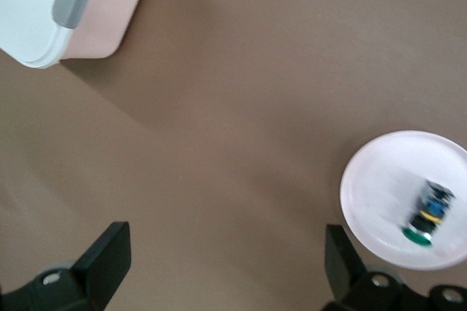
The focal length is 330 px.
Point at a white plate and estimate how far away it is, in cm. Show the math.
Position in the image: (385, 176)
Edges: (417, 131), (417, 269)
Apparent span = 269 - 131 = 138 px
Real span ≈ 18.7 cm
Depth = focal length × real span / apparent span = 330 × 18.7 / 138 = 44.7 cm
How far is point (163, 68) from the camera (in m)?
0.579
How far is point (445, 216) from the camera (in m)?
0.437
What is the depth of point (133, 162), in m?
0.613
